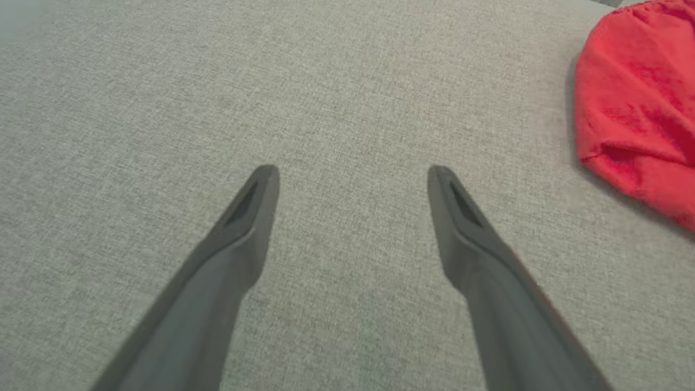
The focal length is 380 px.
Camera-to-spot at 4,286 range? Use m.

0.130

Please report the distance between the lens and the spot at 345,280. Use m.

0.148

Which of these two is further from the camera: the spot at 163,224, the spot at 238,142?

spot at 238,142

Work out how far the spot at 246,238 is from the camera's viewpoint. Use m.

0.084

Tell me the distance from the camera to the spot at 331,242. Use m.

0.154

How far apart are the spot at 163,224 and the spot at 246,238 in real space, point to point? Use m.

0.083

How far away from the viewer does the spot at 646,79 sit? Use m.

0.198

